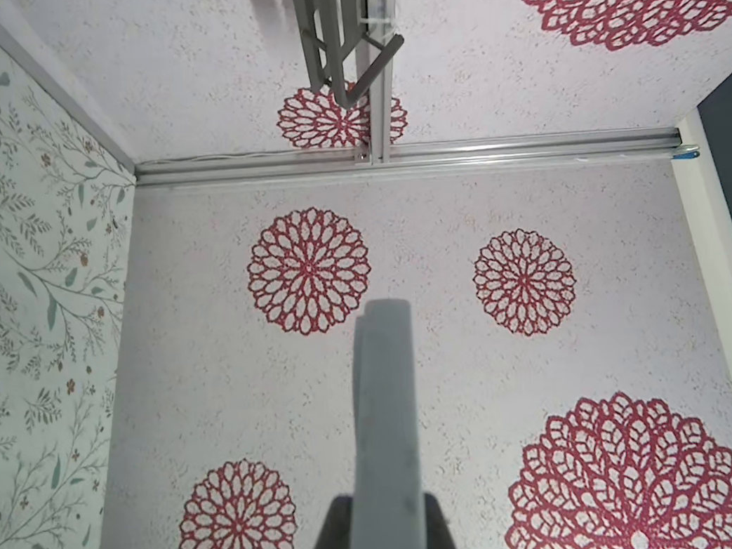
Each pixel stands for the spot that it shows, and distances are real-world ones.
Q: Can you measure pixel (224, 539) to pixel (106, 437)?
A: 9 inches
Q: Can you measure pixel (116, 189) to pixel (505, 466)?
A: 28 inches
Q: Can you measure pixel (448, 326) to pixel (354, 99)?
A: 16 inches
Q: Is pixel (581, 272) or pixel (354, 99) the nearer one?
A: Pixel (354, 99)
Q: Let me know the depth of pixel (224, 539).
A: 28 inches
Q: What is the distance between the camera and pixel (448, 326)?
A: 30 inches
